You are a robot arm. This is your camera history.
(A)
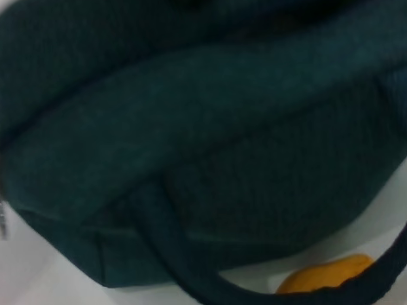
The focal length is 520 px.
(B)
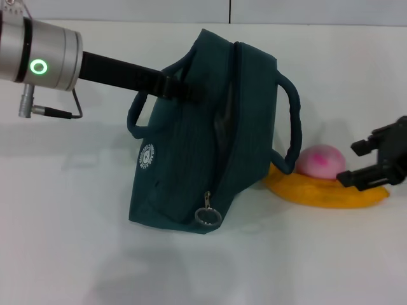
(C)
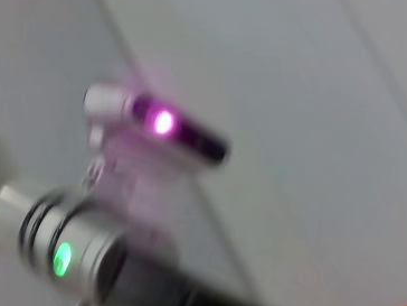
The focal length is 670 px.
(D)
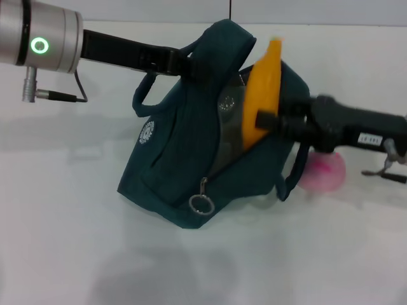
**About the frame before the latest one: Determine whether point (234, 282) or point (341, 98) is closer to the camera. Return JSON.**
{"answer": "point (341, 98)"}

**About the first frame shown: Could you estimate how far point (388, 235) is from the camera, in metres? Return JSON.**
{"answer_m": 0.356}

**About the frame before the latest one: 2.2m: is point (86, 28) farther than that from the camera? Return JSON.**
{"answer": false}

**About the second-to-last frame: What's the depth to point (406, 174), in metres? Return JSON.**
{"answer_m": 0.685}

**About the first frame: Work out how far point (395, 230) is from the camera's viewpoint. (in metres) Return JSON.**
{"answer_m": 0.357}

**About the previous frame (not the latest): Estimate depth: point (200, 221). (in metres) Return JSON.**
{"answer_m": 1.242}

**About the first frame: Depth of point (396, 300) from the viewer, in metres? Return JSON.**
{"answer_m": 0.323}

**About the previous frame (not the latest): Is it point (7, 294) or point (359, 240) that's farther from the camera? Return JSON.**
{"answer": "point (7, 294)"}

